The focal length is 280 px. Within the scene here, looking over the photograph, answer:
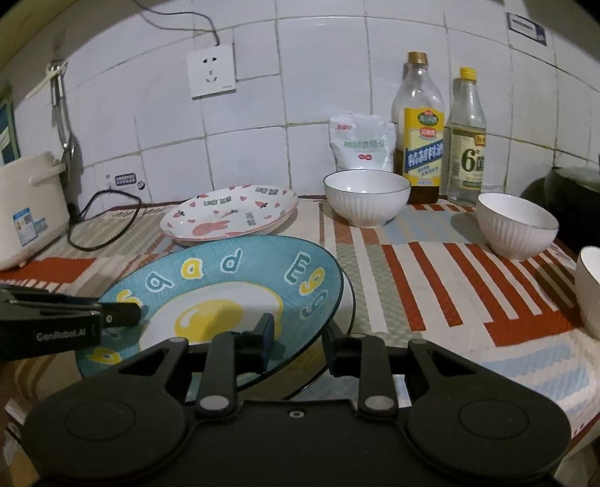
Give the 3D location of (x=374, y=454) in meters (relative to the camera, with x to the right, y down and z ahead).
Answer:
(0.015, 0.037, 0.042)

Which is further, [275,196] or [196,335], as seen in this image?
[275,196]

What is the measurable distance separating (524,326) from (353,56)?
462 mm

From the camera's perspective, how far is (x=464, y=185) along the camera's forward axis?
40.6 cm

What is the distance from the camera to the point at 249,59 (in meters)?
0.389

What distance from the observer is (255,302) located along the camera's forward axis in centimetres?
20.4

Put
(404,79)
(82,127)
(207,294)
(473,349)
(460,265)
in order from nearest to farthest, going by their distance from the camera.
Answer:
1. (473,349)
2. (207,294)
3. (460,265)
4. (404,79)
5. (82,127)

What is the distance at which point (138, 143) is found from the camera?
476 mm

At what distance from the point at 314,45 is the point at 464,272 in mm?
421

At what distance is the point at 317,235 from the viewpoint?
35.9cm

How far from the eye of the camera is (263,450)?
0.145 ft

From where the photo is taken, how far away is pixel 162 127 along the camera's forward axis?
1.503 ft

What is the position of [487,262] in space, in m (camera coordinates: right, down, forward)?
(0.229, 0.002, 0.276)

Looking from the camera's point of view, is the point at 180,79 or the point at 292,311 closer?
the point at 292,311

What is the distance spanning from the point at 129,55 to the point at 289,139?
15.34 inches

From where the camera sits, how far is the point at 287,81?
16.12 inches

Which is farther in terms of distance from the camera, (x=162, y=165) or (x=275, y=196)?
(x=162, y=165)

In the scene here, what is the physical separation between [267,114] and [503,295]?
1.471 feet

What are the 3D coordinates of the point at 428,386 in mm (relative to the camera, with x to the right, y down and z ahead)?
(34, 33, 61)

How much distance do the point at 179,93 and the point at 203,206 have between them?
233mm

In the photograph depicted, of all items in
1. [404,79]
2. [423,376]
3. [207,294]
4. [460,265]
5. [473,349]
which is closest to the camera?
[423,376]

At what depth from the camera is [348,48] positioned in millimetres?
368

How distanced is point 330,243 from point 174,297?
0.191 meters
